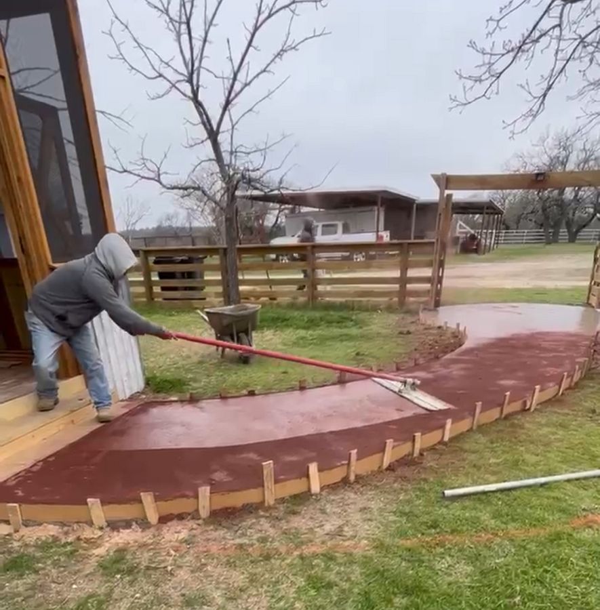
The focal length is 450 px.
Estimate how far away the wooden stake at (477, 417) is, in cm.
301.2
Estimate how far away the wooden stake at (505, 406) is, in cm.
317.4
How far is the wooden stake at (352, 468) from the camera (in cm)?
241.0
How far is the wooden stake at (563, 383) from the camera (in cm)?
365.8
